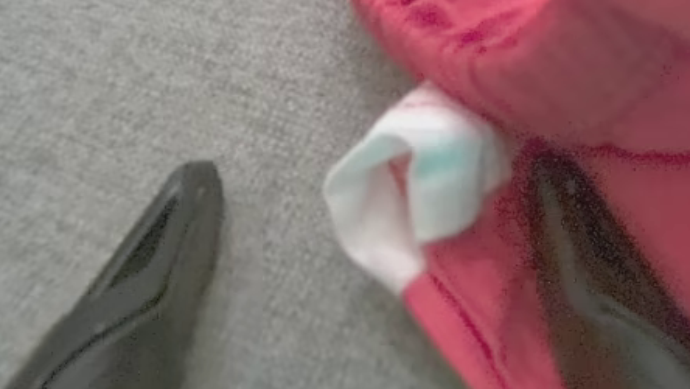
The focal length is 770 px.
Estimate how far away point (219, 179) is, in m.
0.107
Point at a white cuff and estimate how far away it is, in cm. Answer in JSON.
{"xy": [417, 176], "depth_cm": 8.8}
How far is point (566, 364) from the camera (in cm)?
8.3
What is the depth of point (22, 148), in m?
0.112
